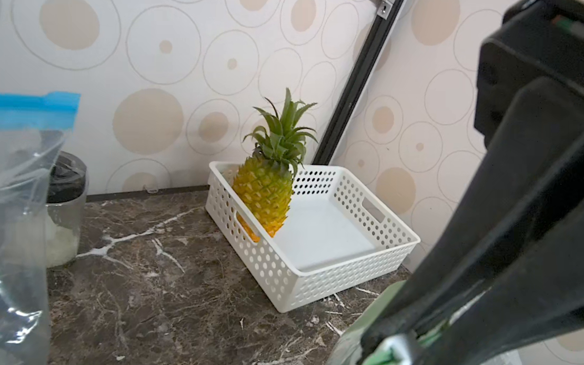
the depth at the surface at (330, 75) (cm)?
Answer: Its depth is about 81 cm.
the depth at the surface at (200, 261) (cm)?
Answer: Its depth is about 53 cm.
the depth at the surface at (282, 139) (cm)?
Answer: Its depth is about 54 cm.
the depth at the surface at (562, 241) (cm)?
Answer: Its depth is about 7 cm.
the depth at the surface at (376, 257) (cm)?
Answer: Its depth is about 58 cm.
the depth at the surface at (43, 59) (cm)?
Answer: Its depth is about 49 cm.
